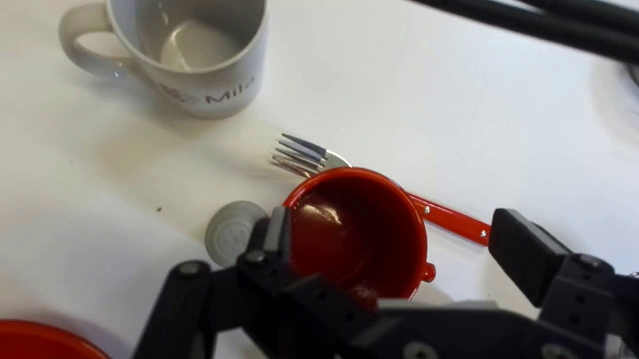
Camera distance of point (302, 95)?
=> 30.0 centimetres.
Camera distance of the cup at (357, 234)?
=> 28.9 centimetres.
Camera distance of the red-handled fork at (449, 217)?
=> 29.4 centimetres.
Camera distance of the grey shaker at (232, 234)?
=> 22.1 centimetres.
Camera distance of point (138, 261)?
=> 26.8 centimetres.
